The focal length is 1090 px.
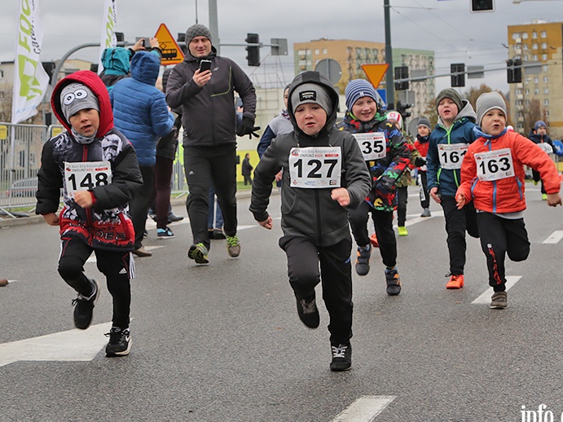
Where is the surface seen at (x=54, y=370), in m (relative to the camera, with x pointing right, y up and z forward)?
(-1.26, -0.88, 6.04)

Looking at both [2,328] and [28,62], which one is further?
[28,62]

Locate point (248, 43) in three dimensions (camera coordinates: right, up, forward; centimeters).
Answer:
(-109, 559, 3626)

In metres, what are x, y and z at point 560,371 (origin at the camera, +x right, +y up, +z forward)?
(1.46, -0.84, 5.68)

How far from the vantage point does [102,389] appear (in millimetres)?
5516

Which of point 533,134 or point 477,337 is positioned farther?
point 533,134

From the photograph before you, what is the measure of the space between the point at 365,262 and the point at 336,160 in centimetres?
389

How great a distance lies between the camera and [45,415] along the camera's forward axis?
16.4ft

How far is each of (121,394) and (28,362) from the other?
1.08 m

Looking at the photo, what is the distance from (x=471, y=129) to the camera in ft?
30.4

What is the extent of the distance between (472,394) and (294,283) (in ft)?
3.73

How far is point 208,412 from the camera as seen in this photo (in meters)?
4.98

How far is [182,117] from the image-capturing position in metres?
10.9

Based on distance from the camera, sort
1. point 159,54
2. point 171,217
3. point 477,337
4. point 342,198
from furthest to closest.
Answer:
1. point 171,217
2. point 159,54
3. point 477,337
4. point 342,198

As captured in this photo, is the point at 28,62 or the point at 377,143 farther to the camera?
the point at 28,62

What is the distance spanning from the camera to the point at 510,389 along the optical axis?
5275 mm

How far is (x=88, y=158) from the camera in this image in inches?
248

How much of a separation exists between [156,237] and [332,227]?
877 centimetres

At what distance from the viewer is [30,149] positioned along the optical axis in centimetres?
1909

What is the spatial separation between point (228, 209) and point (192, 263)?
2.18ft

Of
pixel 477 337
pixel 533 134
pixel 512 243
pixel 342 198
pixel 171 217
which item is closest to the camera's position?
pixel 342 198

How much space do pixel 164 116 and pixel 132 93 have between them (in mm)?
408

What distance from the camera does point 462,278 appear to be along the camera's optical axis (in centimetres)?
923
